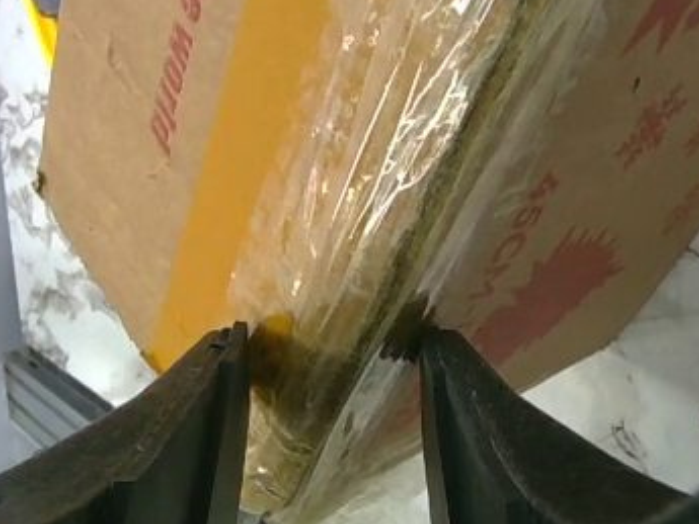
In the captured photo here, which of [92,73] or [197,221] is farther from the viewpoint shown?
[92,73]

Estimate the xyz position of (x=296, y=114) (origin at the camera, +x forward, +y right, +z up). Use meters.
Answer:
(0.131, -0.009, 0.024)

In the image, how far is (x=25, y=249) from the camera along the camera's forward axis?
2.298 ft

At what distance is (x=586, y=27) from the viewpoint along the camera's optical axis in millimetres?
107

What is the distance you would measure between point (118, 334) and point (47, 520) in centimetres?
52.7

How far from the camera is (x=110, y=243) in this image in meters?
0.197

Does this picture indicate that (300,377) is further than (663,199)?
No

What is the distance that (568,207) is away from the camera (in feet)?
0.479

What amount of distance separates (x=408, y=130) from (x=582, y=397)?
18.1cm

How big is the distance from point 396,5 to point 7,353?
0.785 metres

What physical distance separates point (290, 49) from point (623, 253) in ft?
0.334

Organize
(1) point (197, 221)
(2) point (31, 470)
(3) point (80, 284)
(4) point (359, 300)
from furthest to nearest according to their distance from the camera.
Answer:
(3) point (80, 284) → (1) point (197, 221) → (4) point (359, 300) → (2) point (31, 470)

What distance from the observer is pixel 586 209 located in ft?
0.501

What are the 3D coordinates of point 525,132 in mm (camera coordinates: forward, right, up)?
(115, 26, 19)

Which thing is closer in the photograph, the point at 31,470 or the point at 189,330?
the point at 31,470

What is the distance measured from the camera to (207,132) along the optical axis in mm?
153

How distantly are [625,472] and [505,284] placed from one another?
7.2cm

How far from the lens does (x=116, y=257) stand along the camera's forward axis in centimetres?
19.5

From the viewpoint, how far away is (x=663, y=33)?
124mm

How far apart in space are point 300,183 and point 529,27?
48 mm

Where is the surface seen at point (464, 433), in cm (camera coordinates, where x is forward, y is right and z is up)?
(9.7, 1.4, -2.1)

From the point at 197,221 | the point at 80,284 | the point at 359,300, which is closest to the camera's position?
the point at 359,300

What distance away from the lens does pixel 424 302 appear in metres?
0.131
